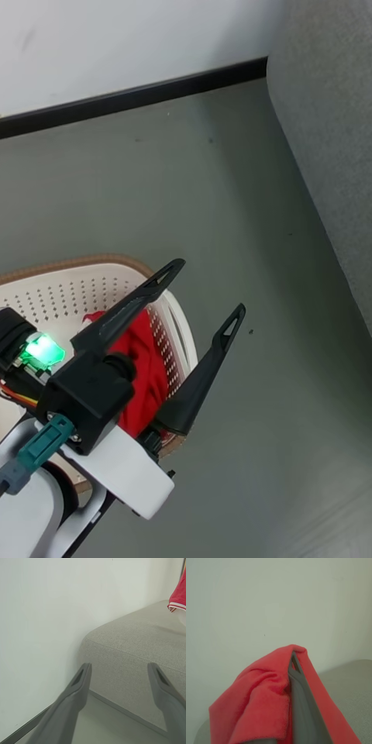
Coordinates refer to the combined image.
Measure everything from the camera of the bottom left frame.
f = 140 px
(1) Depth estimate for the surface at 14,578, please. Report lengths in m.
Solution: approx. 0.392 metres
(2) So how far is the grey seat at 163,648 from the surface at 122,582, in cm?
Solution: approx. 46.6 centimetres
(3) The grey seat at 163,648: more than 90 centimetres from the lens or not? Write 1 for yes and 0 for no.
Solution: 0
